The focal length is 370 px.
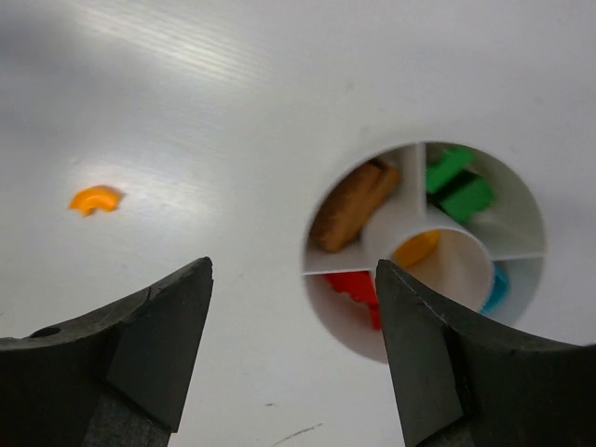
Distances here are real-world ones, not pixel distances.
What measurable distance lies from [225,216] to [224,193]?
0.066 ft

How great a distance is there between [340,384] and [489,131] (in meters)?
0.264

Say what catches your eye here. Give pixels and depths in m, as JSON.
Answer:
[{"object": "round white bowl", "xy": [456, 270], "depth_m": 0.222}, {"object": "red brick", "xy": [354, 284], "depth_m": 0.258}]

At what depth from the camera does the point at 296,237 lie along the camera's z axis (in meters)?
0.314

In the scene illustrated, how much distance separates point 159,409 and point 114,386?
0.028 meters

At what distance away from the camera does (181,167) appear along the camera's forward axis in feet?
0.983

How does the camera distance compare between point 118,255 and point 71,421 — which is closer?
point 71,421

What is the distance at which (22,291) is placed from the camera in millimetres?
337

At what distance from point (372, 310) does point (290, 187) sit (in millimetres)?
117

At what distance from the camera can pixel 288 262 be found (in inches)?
12.63

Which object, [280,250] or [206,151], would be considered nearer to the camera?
[206,151]

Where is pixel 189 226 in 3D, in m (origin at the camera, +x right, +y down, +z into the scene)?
(-0.100, 0.004, 0.314)

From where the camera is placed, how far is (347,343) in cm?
23.6

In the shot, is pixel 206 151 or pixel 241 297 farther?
pixel 241 297

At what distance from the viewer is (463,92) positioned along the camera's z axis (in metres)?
0.277

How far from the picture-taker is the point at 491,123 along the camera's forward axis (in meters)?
0.283

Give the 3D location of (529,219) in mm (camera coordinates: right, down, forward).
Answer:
(136, -1, 220)

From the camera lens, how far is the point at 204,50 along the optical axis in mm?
274
